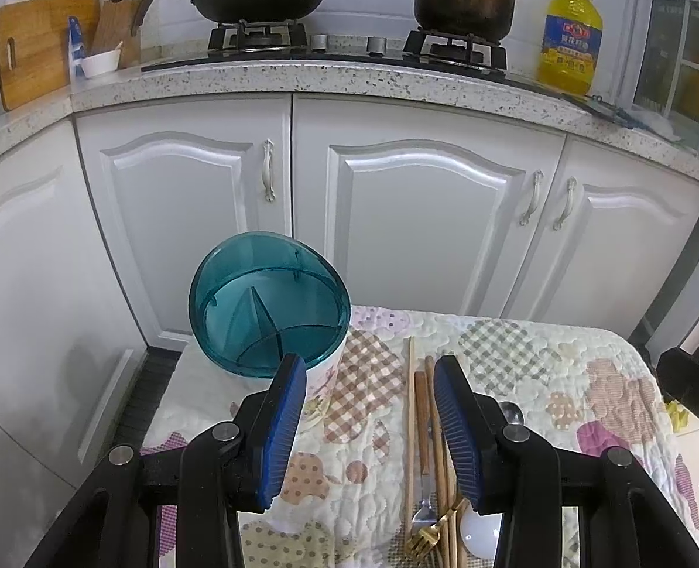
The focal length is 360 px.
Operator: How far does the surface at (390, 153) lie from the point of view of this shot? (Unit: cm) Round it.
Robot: roughly 53 centimeters
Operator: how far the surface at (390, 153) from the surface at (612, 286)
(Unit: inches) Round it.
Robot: roughly 23 inches
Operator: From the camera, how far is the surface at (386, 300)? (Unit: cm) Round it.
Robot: roughly 73 centimeters
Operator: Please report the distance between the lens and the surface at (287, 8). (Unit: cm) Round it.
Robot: roughly 58 centimeters
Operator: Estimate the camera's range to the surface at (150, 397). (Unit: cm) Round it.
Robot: roughly 82 centimeters
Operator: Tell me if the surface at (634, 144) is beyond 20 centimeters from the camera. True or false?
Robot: true
